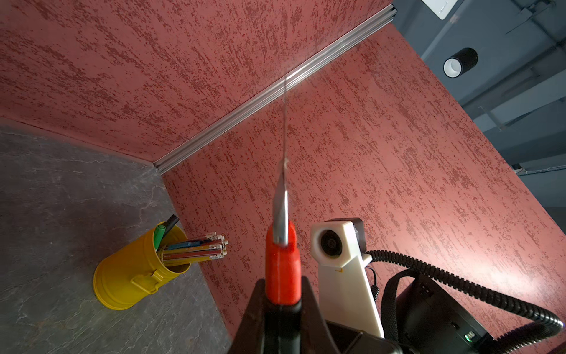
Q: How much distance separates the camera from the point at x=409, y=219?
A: 59.6 centimetres
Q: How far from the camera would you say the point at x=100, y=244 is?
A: 35.8 centimetres
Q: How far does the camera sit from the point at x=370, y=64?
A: 67.6 centimetres
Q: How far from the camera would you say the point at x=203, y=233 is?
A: 66.0 centimetres
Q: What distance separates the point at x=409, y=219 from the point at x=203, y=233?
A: 64.8 centimetres
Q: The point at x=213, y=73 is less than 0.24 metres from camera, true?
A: no
